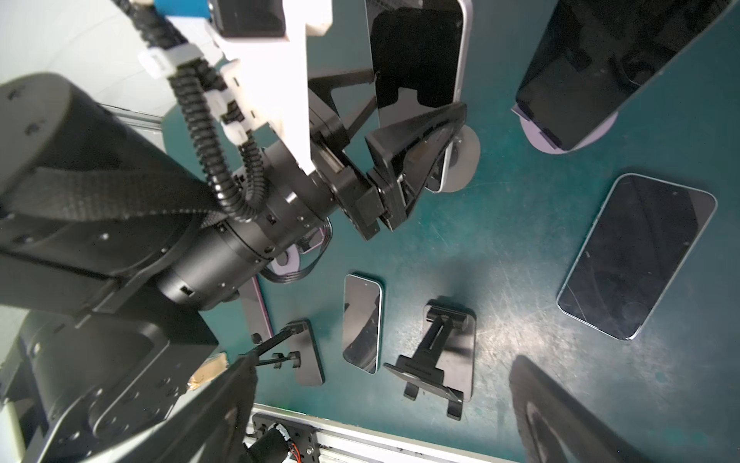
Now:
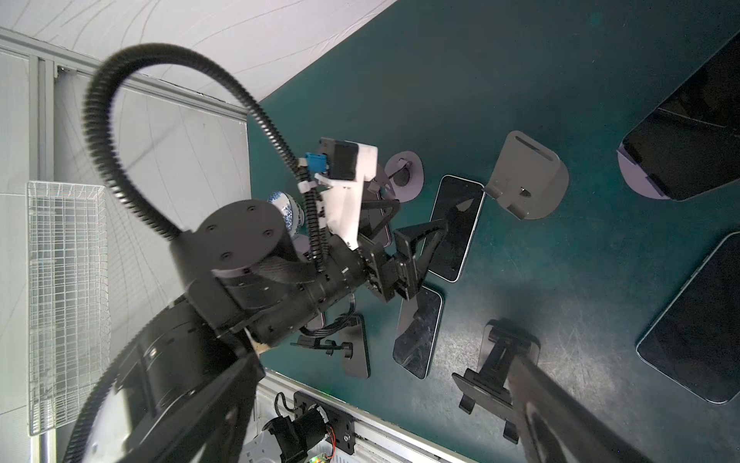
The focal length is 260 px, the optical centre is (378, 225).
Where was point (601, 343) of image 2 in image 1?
[528, 303]
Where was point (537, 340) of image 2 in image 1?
[472, 312]
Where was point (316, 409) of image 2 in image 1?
[275, 428]
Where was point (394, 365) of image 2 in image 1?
[345, 365]
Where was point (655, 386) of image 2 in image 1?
[576, 335]
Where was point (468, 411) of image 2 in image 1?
[413, 398]
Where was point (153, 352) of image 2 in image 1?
moved
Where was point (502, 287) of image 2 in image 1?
[434, 264]
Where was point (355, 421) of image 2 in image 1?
[317, 432]
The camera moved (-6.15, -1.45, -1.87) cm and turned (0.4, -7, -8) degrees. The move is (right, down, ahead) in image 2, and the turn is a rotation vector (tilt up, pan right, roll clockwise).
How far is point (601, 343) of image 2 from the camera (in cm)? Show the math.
Same point in image 1: (528, 303)
Lens distortion: small
With the camera's turn undone = (528, 303) rotated by (-0.4, 7, 8) degrees = (560, 336)
Parallax in x = 560 − 601 = -41 px
Pixels from centre = 560 − 378 = 182 px
Depth = (focal length × move right − pixels from centre × move ahead) / parallax = (260 × (-6.15) − 182 × (-1.87)) / (-41) = (-1599 − (-340.34)) / (-41) = -1258.66 / (-41) = 30.7 cm
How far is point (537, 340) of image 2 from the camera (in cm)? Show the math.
Same point in image 1: (472, 312)
Lens distortion: small
With the camera's turn undone = (472, 312) rotated by (-0.4, 7, 8) degrees = (496, 334)
Parallax in x = 496 − 537 = -41 px
Pixels from centre = 496 − 378 = 118 px
Depth = (focal length × move right − pixels from centre × move ahead) / parallax = (260 × (-6.15) − 118 × (-1.87)) / (-41) = (-1599 − (-220.66)) / (-41) = -1378.34 / (-41) = 33.6 cm
